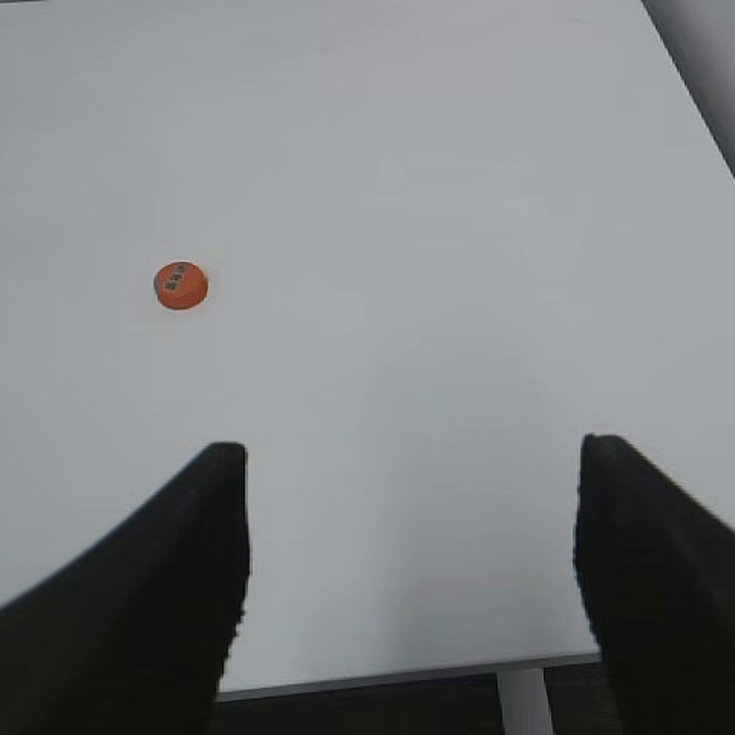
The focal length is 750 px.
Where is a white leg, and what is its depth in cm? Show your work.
Location: (519, 697)
Endpoints: (500, 706), (547, 700)
Size in pixels = √((547 - 500)² + (706 - 700)²) = 47 px
Actual size ≈ 2.4 cm
Depth = focal length · actual size / size in pixels = 750 · 2.4 / 47 = 38.3 cm
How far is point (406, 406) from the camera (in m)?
0.42
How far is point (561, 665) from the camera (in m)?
0.35
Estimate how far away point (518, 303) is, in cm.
46.6
